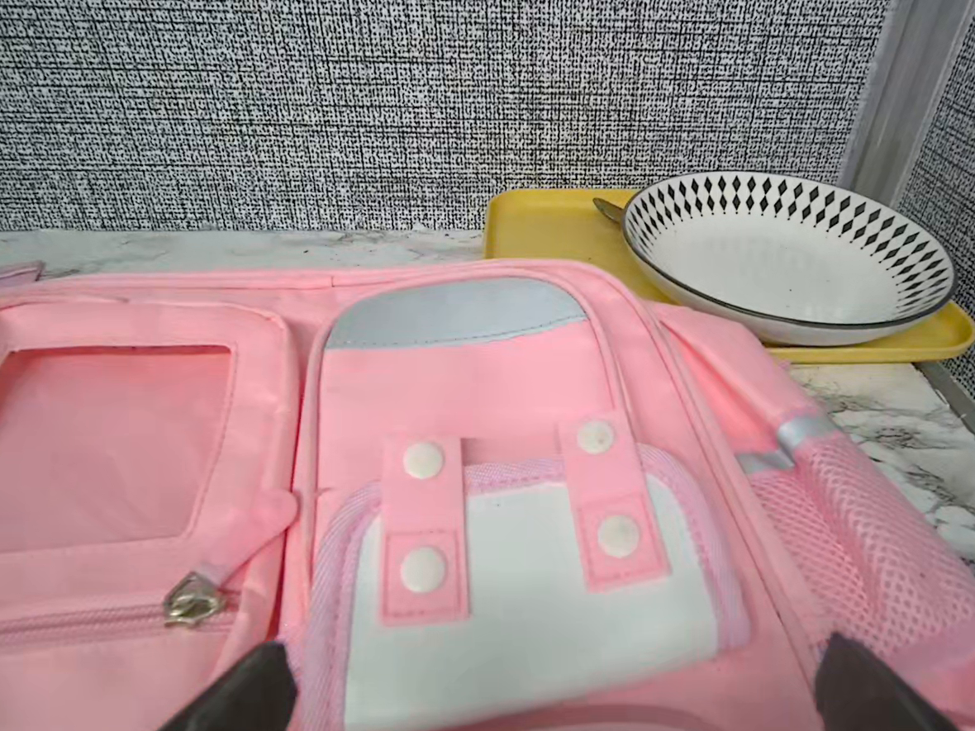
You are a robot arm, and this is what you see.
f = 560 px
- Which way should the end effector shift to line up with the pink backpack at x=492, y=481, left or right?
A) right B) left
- B
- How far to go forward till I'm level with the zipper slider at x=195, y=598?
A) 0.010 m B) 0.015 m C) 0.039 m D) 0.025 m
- C
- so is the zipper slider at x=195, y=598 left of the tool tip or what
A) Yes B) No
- A
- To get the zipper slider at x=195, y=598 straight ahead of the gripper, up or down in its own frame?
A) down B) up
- A
